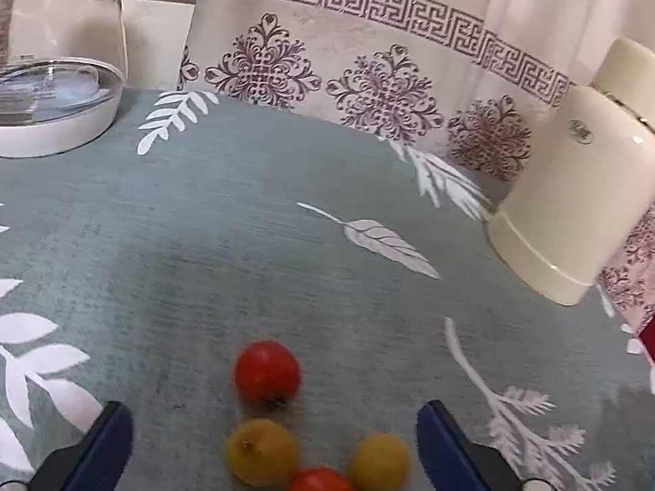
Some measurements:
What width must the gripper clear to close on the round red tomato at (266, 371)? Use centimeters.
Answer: approximately 2.8 cm
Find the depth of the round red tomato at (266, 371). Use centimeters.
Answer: approximately 17.1 cm
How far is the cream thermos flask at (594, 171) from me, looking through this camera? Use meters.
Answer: approximately 0.251 m
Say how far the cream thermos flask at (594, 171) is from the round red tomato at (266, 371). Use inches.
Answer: approximately 12.0 in
